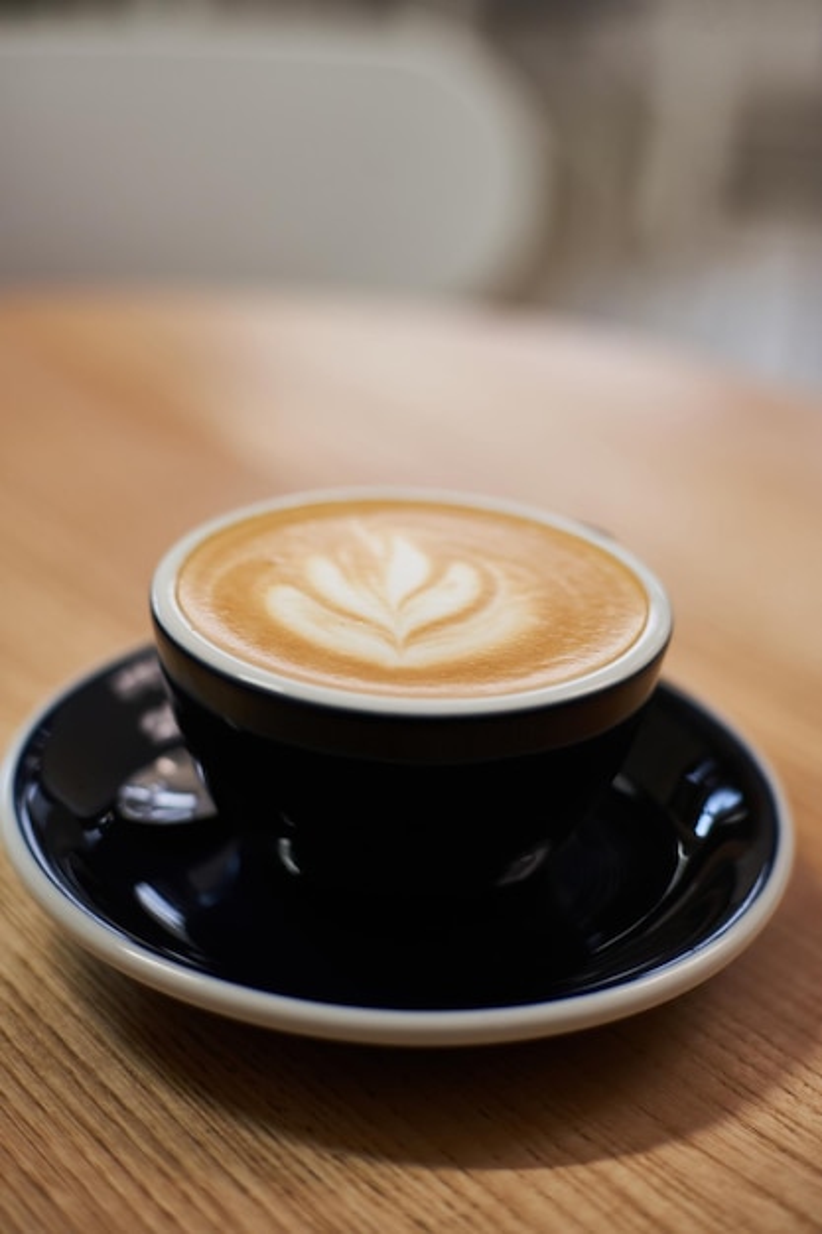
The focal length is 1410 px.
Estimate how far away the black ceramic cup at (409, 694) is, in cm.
36.0
